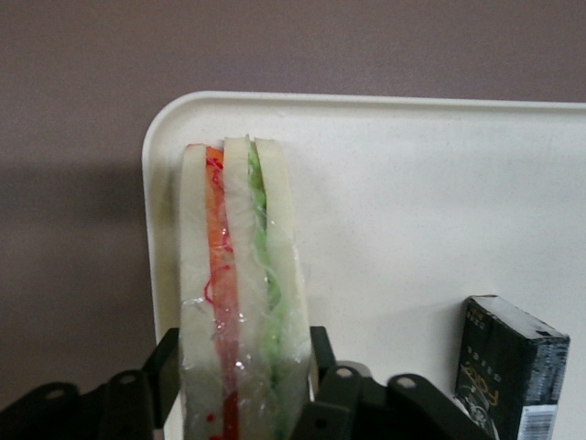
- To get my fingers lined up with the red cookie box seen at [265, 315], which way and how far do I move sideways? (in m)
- This photo doesn't show any red cookie box.
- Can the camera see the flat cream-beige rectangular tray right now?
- Yep.
